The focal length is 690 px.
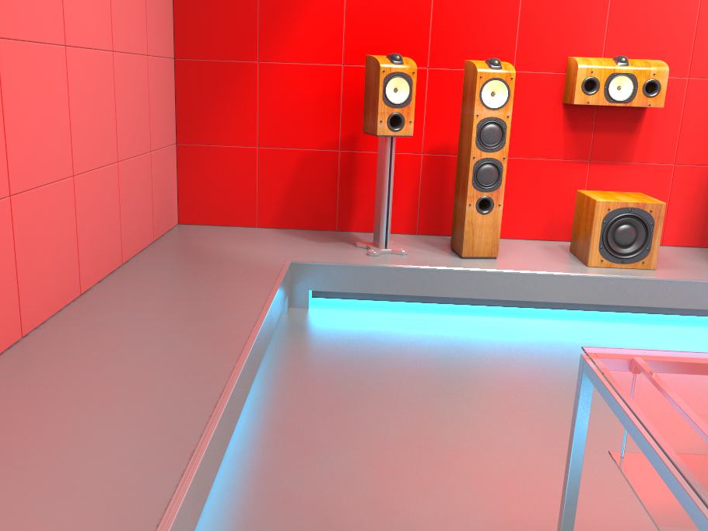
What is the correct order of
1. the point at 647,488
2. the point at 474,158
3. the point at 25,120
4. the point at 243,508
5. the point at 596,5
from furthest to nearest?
the point at 596,5 > the point at 474,158 > the point at 25,120 > the point at 243,508 > the point at 647,488

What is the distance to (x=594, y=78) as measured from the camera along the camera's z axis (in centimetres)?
380

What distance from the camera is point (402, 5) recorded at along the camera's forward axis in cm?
395

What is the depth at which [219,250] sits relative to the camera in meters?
3.71

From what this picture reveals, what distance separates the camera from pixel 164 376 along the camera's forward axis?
2.14 meters

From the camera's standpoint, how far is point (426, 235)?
14.1ft

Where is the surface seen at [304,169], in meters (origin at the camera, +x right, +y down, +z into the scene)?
(-0.30, -0.59, 4.21)

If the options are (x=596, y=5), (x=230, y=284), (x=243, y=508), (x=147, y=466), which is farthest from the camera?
(x=596, y=5)

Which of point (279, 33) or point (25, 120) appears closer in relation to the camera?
point (25, 120)

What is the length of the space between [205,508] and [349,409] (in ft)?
2.45

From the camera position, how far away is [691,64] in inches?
157

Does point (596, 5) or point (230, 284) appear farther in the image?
point (596, 5)

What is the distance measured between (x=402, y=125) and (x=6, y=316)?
213 cm

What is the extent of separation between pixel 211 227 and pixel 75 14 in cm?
176

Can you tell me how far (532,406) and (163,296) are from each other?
156 centimetres

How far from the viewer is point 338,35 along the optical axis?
4.00m

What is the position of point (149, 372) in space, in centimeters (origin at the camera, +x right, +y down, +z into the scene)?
(-64, 34, 216)

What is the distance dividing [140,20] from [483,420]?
254 cm

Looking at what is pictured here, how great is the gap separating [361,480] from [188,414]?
1.84ft

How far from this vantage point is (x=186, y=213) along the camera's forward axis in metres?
4.30

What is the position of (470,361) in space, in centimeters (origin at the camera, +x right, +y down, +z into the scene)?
(50, 42, 301)

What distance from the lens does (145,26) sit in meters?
3.51

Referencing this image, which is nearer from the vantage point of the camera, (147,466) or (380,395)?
(147,466)
